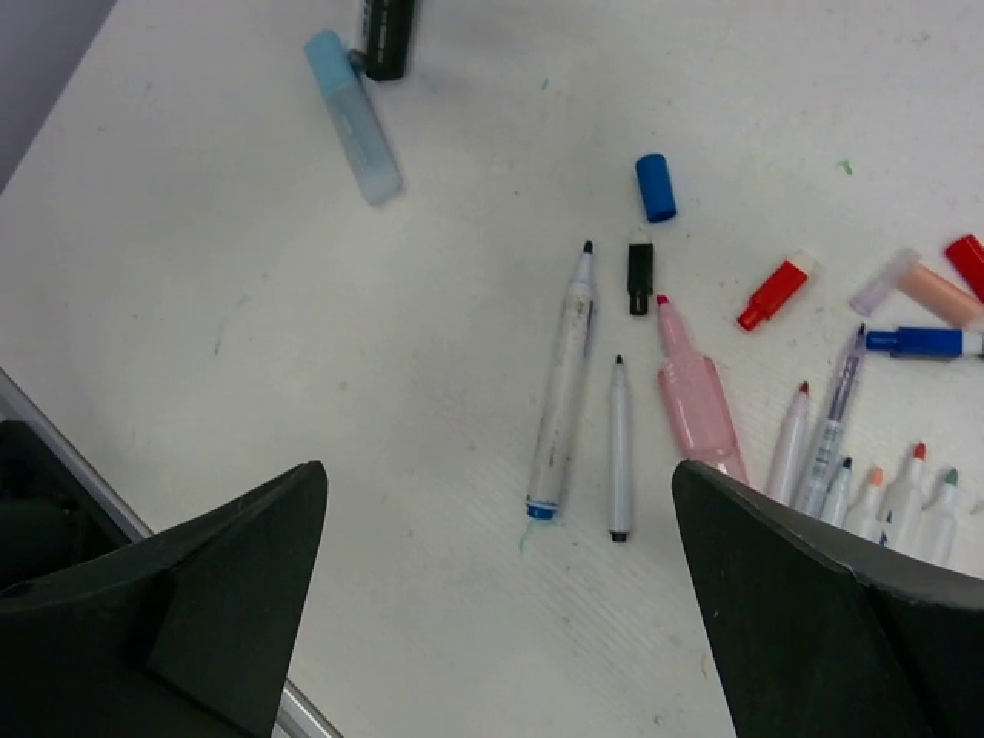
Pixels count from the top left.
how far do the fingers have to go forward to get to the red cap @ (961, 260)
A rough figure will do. about 12 cm
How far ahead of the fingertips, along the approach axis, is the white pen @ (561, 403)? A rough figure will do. about 10 cm
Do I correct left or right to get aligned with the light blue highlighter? left
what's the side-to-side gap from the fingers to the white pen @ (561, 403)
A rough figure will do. right: 3 cm
